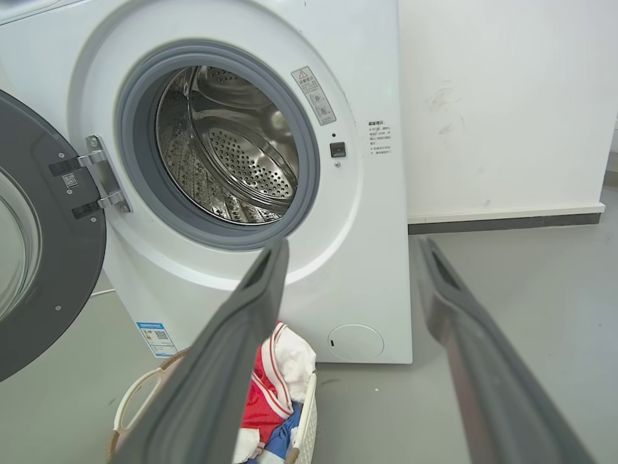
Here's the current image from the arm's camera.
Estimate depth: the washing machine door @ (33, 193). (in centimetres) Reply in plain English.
50.3 centimetres, roughly.

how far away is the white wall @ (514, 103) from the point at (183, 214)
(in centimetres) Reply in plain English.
Close to 94.2 centimetres.

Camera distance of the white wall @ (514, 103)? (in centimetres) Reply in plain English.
Approximately 87.0 centimetres.

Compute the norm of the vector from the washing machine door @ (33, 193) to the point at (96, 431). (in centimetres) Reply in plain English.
It's about 51.6 centimetres.

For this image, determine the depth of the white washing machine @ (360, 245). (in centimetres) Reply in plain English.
The white washing machine @ (360, 245) sits about 52.5 centimetres away.

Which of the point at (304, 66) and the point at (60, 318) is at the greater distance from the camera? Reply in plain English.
The point at (60, 318), it's more distant.

